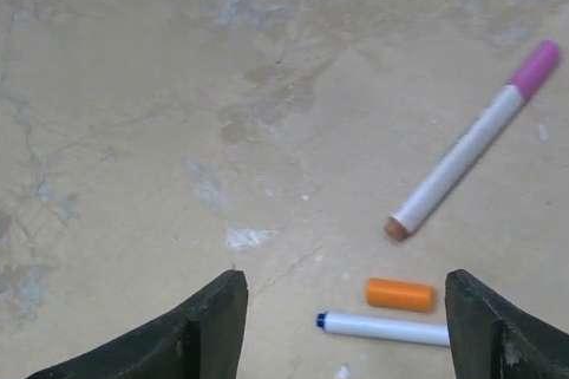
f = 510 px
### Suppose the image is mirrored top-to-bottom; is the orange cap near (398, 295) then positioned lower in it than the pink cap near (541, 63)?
no

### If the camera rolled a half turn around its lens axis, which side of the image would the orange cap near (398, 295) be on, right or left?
left

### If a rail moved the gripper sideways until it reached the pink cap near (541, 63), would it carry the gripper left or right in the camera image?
right

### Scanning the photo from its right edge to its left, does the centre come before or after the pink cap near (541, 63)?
after

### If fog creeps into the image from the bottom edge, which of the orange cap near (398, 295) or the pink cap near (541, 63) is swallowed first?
the orange cap

